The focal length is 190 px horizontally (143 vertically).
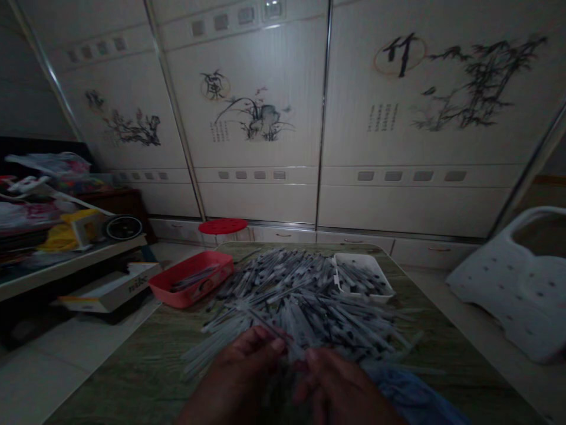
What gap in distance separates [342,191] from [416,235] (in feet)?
2.015

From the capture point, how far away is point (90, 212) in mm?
1099

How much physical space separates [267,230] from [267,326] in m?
1.257

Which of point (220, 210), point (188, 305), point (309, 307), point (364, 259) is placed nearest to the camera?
point (309, 307)

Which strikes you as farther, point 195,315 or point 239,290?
point 239,290

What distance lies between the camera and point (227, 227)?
4.118ft

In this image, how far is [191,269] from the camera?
57.9cm

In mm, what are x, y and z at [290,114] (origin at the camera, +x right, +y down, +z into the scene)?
(44, -756, 1133)

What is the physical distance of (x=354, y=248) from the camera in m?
0.756

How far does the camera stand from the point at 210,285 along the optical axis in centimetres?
50.1

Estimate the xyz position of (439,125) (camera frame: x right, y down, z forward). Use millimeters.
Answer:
(752, -551, 918)

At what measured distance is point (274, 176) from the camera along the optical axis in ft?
4.370

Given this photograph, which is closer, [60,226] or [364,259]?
[364,259]

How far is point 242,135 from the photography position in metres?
1.269

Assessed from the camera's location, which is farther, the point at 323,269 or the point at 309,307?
the point at 323,269

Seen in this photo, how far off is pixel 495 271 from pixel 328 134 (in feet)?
4.288

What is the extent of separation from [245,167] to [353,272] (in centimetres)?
117.0

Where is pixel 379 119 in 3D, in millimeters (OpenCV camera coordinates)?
(494, -628, 982)

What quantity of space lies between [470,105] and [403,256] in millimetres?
1111

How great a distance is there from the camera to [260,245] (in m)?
0.779

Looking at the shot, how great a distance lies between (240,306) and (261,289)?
0.241 ft

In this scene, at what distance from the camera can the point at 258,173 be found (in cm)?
134.9

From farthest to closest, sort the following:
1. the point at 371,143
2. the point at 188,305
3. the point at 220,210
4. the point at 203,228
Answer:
the point at 220,210 → the point at 203,228 → the point at 371,143 → the point at 188,305
